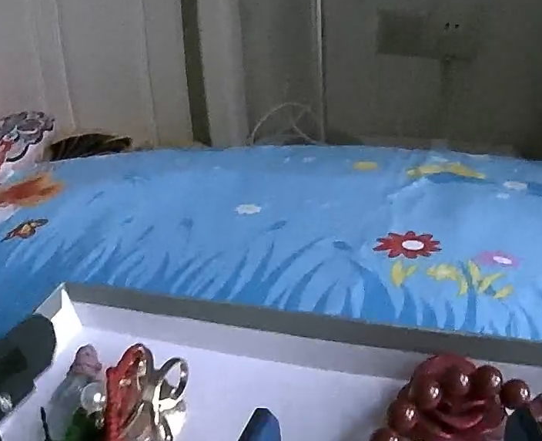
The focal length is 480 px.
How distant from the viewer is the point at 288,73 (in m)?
0.895

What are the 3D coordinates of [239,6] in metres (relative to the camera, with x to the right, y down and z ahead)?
(-0.082, -0.414, 0.861)

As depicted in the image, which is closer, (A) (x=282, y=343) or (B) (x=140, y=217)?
(A) (x=282, y=343)

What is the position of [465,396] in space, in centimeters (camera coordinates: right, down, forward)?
(7.0, 6.4, 15.4)

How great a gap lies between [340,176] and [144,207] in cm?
16.7

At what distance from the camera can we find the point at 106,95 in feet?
3.370

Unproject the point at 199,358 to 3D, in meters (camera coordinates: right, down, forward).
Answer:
(-0.037, 0.066, 0.227)

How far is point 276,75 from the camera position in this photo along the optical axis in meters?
0.905

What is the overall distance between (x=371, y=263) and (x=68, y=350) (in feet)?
0.620

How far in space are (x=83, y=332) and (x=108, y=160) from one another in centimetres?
28.7

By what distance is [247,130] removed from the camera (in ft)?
3.201

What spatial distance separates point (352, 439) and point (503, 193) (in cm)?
25.8

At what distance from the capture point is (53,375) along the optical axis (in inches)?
9.15

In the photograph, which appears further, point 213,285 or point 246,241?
point 246,241

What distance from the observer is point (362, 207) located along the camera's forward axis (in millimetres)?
347

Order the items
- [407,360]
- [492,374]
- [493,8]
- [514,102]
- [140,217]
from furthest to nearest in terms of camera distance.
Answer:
1. [514,102]
2. [493,8]
3. [140,217]
4. [407,360]
5. [492,374]

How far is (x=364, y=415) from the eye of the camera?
18.3cm

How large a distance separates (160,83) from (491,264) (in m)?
0.860

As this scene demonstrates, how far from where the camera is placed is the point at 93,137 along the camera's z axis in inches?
38.15

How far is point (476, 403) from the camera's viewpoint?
0.500 ft

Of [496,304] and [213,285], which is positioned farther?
[213,285]

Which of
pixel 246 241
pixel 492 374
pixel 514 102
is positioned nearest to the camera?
pixel 492 374

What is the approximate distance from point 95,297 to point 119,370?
7.6 cm
